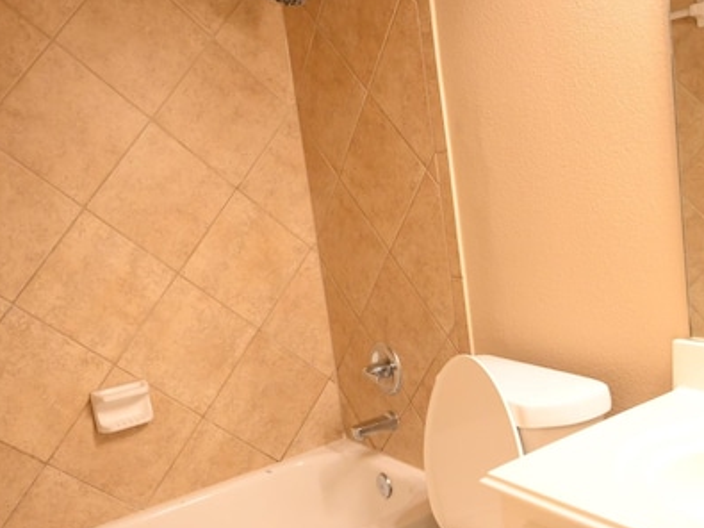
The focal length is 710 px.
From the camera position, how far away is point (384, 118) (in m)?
1.97

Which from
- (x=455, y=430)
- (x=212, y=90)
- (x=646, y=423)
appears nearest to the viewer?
(x=646, y=423)

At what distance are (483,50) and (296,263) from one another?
42.7 inches

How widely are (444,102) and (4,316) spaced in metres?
1.33

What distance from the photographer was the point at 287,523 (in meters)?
2.31

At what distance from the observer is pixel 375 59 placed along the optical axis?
6.42 feet

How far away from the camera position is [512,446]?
133cm

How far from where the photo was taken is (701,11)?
3.83ft

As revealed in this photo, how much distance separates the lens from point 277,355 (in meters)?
2.41

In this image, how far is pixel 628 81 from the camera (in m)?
1.27

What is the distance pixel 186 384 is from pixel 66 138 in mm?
801

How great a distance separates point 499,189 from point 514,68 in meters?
0.27

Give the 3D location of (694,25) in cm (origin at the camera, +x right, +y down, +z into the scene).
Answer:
(58, -40, 117)

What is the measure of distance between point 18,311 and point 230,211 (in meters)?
0.67

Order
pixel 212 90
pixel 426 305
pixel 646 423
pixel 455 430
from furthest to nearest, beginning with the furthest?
pixel 212 90 → pixel 426 305 → pixel 455 430 → pixel 646 423

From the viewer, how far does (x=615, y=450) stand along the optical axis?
102 cm

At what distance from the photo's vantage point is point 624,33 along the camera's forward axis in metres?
1.26

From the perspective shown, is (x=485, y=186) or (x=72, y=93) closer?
(x=485, y=186)

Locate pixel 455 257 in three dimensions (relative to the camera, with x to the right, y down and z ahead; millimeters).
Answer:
(266, -16, 1803)

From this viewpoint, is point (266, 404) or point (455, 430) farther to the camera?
point (266, 404)

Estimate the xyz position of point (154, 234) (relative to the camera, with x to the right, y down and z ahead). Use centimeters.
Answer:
(-59, -9, 222)

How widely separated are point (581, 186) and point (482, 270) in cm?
40

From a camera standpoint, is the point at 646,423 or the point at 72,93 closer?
the point at 646,423
